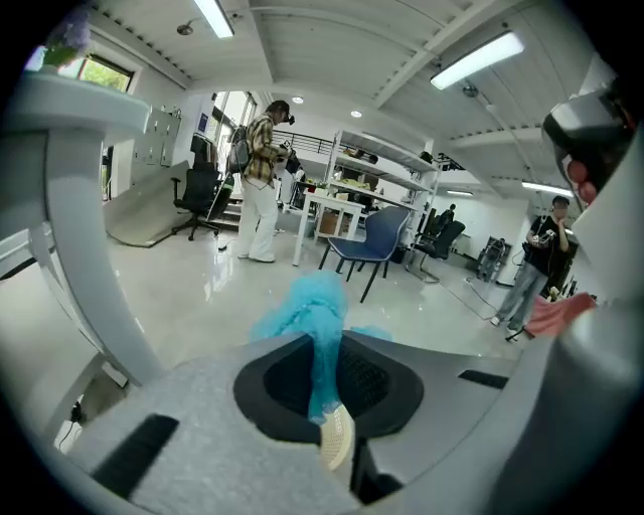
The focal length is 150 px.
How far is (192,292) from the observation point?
2.819ft

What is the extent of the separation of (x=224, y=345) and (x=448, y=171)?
7.41 meters

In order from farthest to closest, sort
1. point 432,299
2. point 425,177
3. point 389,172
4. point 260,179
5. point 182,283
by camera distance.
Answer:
1. point 425,177
2. point 389,172
3. point 432,299
4. point 260,179
5. point 182,283

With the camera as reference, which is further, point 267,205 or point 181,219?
point 181,219

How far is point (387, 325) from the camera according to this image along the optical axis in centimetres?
102.0

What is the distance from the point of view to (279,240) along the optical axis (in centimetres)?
223.9

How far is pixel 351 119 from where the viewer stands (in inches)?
221.39

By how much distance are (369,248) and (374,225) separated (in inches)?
8.64

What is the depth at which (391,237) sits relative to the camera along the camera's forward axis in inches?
42.63

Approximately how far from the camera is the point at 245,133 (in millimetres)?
1003

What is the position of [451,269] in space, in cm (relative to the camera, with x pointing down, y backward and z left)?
(37.5, -315.6, -326.3)

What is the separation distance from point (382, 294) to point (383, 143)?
7.399 feet

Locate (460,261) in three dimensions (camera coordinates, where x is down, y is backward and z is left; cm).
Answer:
(22.6, -403.5, -460.4)

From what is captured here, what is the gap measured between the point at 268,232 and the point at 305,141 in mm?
7807

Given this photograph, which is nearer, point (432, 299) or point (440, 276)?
point (432, 299)

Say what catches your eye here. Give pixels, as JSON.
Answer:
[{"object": "strip lights", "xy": [477, 60]}]

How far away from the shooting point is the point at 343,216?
2.50 meters

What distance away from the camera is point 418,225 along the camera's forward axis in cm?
277.7
